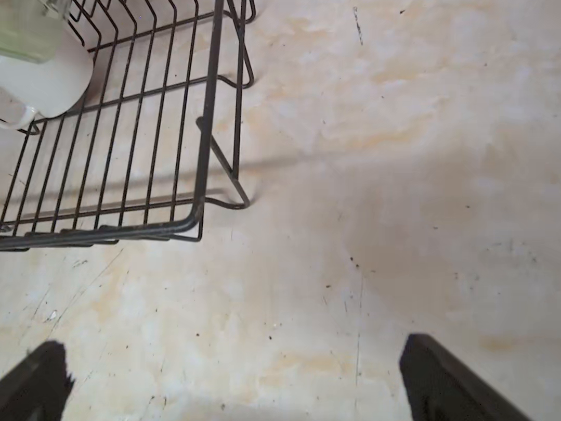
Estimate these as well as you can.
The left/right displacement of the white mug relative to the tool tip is 179 millimeters to the left.
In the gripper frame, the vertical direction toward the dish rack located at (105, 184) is down.
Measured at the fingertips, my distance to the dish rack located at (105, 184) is 276 millimeters.
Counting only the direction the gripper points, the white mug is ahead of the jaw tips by 283 millimeters.
